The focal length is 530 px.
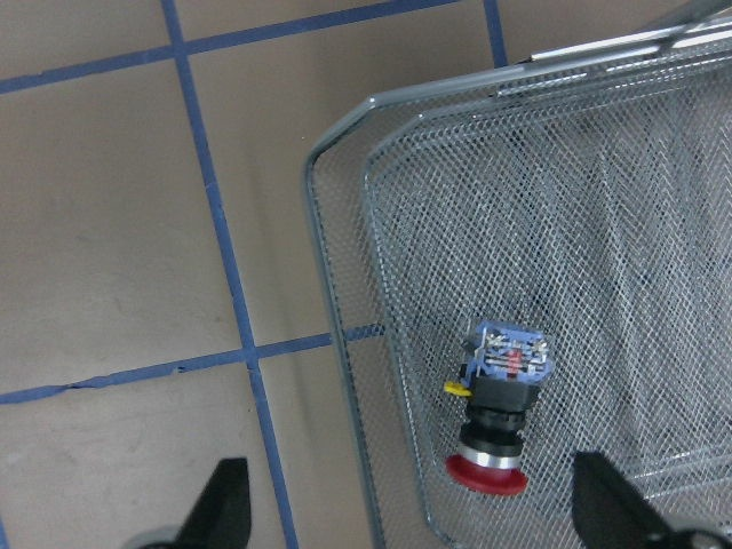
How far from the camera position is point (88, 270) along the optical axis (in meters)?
0.414

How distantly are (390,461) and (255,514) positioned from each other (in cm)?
12.0

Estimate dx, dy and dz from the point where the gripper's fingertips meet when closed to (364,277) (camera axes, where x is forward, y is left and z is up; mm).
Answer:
(254, 17, 55)

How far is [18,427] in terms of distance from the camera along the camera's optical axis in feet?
1.401

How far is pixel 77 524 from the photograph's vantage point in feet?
1.433

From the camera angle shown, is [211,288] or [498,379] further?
[211,288]

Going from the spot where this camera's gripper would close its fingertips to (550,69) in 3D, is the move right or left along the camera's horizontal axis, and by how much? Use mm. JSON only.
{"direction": "right", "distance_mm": 64}

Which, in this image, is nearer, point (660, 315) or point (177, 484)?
point (660, 315)

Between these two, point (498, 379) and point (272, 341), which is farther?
point (272, 341)

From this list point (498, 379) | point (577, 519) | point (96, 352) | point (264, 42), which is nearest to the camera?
point (577, 519)

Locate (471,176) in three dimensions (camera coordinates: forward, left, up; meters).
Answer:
(0.394, -0.074, 0.071)

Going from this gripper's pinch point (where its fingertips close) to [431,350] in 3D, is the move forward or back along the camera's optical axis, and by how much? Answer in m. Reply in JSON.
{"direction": "forward", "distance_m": 0.250}

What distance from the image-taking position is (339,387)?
1.392 ft

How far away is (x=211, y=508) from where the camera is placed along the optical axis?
0.117 meters

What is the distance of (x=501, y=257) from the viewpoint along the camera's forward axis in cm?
40.0

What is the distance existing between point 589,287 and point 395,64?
0.223 meters

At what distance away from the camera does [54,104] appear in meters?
0.400

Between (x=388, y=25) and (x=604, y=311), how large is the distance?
0.885ft

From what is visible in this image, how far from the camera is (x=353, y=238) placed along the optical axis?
1.344ft

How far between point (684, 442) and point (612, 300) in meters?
0.130

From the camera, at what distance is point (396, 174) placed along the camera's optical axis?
15.65 inches

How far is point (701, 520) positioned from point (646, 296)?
20.0cm

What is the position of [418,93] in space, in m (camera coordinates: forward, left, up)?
(0.221, -0.019, 0.074)

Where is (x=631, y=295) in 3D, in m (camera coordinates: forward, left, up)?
(0.402, -0.198, -0.019)

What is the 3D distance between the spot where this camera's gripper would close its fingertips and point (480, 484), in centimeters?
10.0

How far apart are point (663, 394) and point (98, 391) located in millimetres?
447

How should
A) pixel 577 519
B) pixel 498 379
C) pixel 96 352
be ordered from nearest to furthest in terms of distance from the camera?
1. pixel 577 519
2. pixel 498 379
3. pixel 96 352
